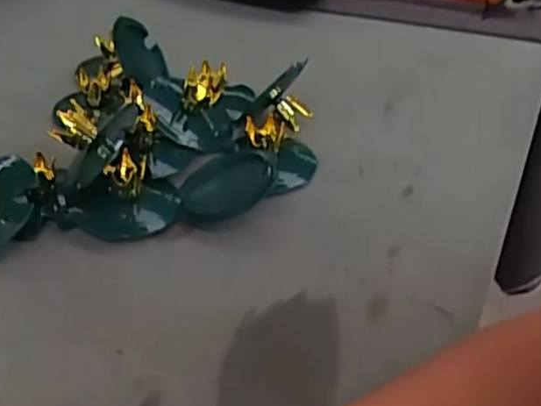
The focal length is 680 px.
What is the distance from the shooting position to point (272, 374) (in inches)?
13.85

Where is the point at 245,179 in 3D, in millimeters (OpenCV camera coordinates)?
(-18, -16, 467)

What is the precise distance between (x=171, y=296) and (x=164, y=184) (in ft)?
0.353

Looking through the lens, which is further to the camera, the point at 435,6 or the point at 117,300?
the point at 435,6

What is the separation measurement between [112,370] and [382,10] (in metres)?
0.509

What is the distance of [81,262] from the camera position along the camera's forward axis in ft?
1.383

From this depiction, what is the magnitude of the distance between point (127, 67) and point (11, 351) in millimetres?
267

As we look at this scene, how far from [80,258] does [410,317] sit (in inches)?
8.15

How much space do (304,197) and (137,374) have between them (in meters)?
0.182

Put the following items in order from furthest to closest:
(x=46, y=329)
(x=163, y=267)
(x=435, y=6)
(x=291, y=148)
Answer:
(x=435, y=6)
(x=291, y=148)
(x=163, y=267)
(x=46, y=329)

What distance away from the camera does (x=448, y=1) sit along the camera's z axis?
2.370 ft

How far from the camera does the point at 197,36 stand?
718 mm

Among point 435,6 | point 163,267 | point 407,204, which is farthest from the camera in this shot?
point 435,6

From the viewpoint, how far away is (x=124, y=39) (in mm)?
549

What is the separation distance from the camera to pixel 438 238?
44.6 centimetres

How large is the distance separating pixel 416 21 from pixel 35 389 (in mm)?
533

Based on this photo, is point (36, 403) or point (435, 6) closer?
point (36, 403)

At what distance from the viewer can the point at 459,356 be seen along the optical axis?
11.92 inches

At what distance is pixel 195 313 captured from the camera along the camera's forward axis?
15.37 inches

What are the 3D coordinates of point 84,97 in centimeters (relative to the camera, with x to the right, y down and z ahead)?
(-15.5, -8.8, 55.6)

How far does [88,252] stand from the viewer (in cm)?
42.9

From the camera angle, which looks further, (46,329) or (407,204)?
(407,204)

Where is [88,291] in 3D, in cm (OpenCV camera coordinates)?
(-11.1, 5.4, 40.4)
